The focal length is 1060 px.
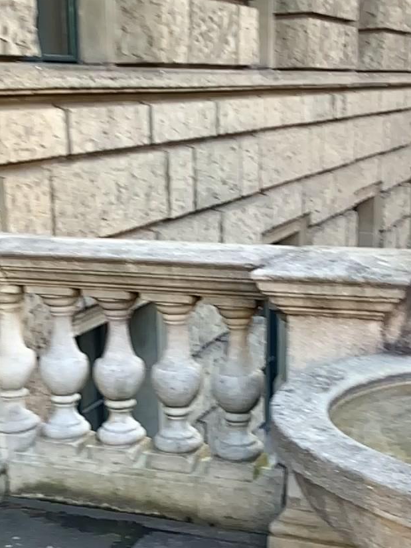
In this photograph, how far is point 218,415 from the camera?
4025 millimetres

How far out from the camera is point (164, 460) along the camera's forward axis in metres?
4.11

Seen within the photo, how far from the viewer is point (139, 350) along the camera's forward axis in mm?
4118

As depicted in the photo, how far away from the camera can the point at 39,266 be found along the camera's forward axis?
162 inches

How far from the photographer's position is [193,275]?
12.7 ft
